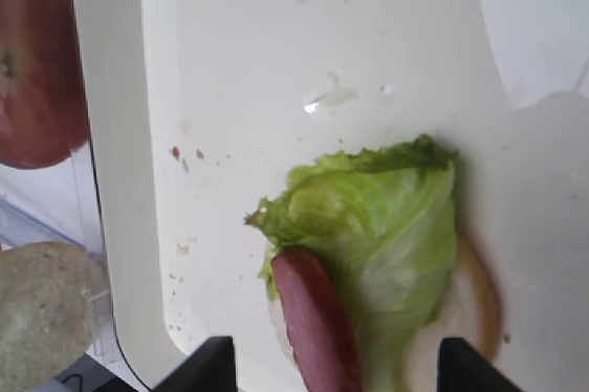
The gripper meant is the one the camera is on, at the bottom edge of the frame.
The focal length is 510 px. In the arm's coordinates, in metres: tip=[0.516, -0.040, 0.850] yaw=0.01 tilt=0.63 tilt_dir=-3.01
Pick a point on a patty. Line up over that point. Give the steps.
Patty: at (319, 329)
Going straight down, the gripper lands at: (418, 299)
Gap right in the picture ≈ -0.024 m
Gap up in the picture ≈ -0.013 m
Picture right, in the arm's axes = (cos(yaw), sin(yaw)) = (cos(0.01), sin(0.01)) = (1.000, 0.010)
Picture up, in the arm's axes = (-sin(yaw), cos(yaw)) = (-0.010, 1.000)
Move = gap right * picture right + gap up * picture up = -0.024 * (1.000, 0.010) + (-0.013) * (-0.010, 1.000) = (-0.024, -0.013) m
Target = tip + move = (0.516, -0.040) + (-0.024, -0.013) = (0.492, -0.053) m
Length of the move = sqrt((-0.024)^2 + (-0.013)^2) = 0.027 m
Lined up to begin with (within 0.02 m)? 0.027 >= 0.02, so no
